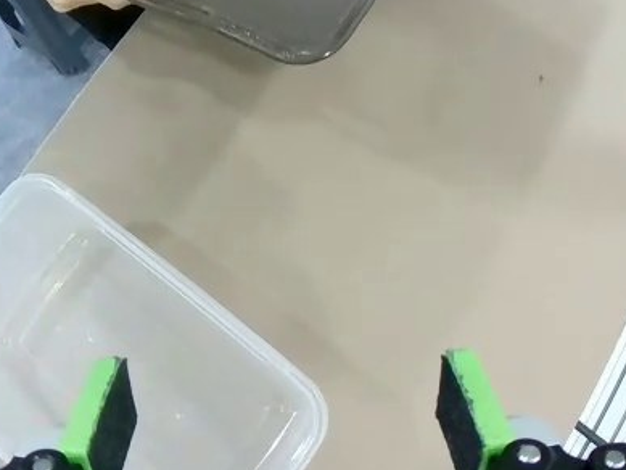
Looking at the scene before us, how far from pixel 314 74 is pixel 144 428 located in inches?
14.85

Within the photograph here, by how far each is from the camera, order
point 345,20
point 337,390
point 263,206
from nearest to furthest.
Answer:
point 345,20, point 337,390, point 263,206

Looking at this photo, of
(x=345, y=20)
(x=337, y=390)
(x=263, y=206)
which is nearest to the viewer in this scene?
(x=345, y=20)

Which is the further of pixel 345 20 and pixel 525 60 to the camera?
pixel 525 60

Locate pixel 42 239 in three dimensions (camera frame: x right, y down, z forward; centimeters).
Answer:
(-25.5, 0.7, 51.0)

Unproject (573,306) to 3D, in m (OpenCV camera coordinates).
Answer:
(0.243, 0.070, 0.505)

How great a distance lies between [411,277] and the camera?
1.698 feet

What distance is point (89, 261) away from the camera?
0.530m

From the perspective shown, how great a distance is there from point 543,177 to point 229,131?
1.015 feet

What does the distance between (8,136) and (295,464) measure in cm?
147.1

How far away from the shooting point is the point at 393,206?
532mm

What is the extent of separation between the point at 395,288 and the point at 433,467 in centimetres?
16.5

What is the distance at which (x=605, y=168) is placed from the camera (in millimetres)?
532

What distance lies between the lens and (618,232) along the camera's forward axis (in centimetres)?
51.8

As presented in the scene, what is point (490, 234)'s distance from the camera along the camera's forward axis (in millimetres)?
523

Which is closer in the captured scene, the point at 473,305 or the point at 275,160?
the point at 473,305

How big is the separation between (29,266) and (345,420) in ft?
1.087

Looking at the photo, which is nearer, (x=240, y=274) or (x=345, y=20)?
(x=345, y=20)

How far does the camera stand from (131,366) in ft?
1.666

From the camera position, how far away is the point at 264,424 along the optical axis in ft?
1.616

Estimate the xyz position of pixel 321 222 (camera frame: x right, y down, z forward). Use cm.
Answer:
(0.7, -1.1, 53.1)

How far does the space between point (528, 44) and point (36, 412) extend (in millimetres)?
621

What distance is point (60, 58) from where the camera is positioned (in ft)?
4.864
